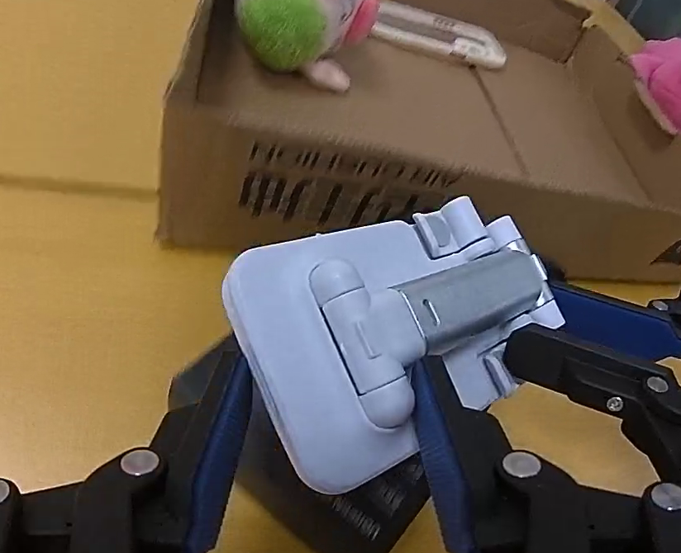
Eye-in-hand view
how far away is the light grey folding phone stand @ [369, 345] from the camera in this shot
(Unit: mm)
around 118mm
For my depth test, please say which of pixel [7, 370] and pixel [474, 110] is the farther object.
pixel [474, 110]
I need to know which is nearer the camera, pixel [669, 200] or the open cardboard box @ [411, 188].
the open cardboard box @ [411, 188]
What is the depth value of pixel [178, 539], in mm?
around 68mm
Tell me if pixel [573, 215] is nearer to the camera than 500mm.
yes
